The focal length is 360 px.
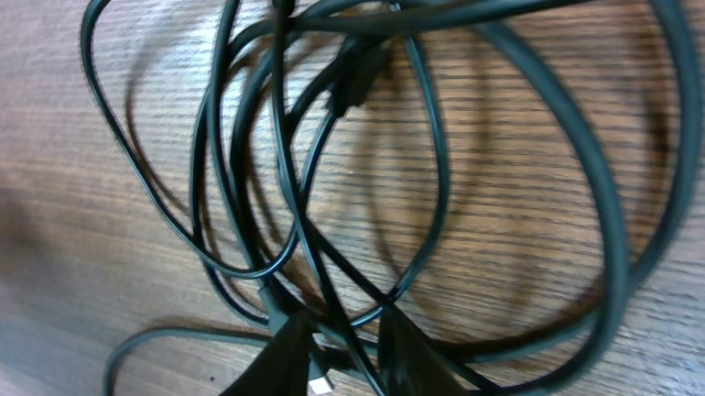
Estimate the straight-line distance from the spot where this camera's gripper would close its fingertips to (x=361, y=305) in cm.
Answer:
2.4

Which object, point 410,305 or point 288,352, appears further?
point 410,305

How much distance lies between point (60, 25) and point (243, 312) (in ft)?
0.44

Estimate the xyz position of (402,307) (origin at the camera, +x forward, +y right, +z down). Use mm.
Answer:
(113, 17, 35)

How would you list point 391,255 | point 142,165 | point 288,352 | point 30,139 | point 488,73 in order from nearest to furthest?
point 288,352 < point 488,73 < point 391,255 < point 142,165 < point 30,139

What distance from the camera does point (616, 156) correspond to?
8.3 centimetres

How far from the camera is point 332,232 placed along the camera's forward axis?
0.12m

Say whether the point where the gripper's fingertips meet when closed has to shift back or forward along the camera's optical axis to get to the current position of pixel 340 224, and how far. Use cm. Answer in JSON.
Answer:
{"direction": "forward", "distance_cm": 1.9}

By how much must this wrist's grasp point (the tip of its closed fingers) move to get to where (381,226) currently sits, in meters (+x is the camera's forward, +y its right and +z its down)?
(0.014, 0.010, -0.026)

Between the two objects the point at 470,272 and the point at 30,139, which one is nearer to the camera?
the point at 470,272

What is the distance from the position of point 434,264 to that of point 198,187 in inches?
3.46

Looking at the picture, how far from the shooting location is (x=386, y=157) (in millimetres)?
104

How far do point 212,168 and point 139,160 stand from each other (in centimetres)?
3.6

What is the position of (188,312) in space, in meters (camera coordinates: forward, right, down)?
(0.151, -0.068, 0.049)

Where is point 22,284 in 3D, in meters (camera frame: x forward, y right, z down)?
(0.195, -0.180, 0.048)

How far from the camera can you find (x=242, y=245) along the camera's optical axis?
0.12m

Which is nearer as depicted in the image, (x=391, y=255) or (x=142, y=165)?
(x=391, y=255)

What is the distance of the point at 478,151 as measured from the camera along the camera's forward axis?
0.09 m

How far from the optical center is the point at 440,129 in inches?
3.71

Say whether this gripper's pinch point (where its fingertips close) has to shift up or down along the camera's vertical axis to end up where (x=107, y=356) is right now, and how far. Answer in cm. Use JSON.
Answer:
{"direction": "down", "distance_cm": 4.8}

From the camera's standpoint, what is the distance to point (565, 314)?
0.10 meters

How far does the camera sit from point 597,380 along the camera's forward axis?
0.10 meters

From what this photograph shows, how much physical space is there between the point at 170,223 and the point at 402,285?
9.1 centimetres

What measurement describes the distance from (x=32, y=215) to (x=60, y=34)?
0.304ft

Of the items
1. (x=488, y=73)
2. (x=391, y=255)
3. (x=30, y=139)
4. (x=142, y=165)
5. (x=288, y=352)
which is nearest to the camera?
(x=288, y=352)

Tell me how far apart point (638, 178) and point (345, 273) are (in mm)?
80

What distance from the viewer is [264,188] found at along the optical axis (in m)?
0.12
